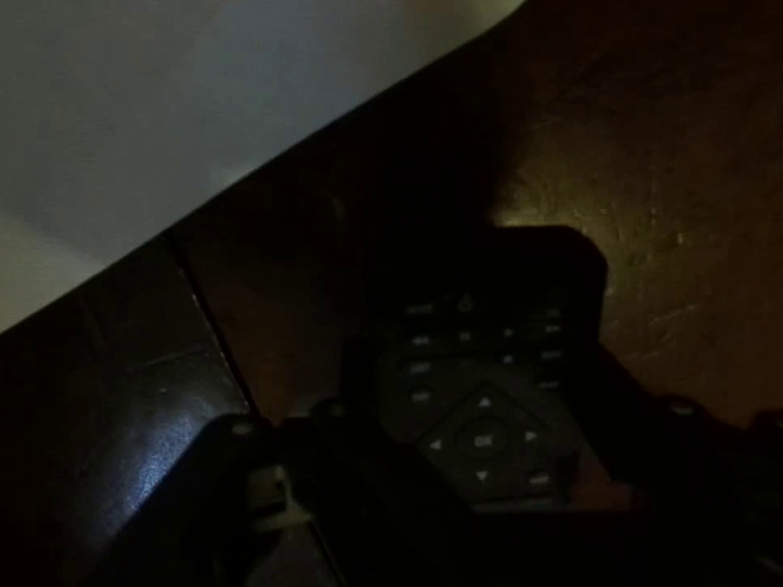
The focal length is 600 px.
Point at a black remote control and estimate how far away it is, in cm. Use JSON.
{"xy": [466, 365], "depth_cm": 15.5}
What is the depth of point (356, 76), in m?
0.15
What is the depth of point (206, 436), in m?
0.11
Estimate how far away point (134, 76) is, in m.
0.14
